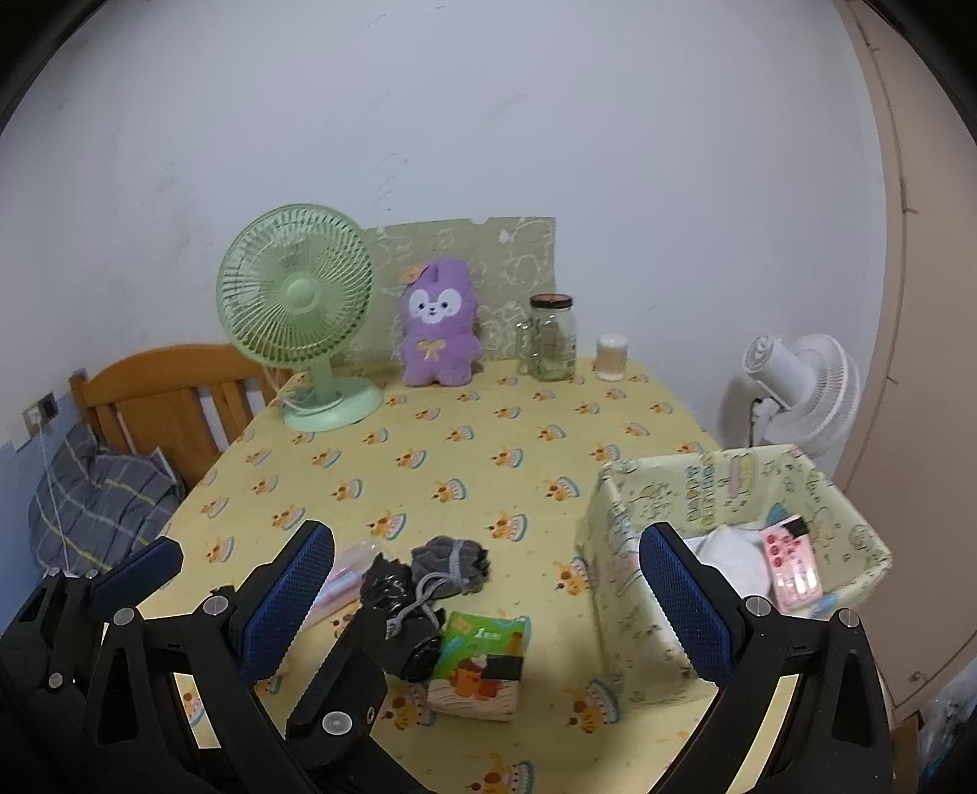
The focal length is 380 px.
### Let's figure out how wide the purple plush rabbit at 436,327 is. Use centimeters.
Approximately 12.4cm

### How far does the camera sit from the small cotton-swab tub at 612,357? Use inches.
Approximately 24.1in

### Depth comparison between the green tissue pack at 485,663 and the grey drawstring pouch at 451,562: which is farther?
The grey drawstring pouch

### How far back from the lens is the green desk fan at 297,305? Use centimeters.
Approximately 39.6cm

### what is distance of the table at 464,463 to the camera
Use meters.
Approximately 0.434m

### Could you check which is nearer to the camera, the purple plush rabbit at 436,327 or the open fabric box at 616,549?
The open fabric box

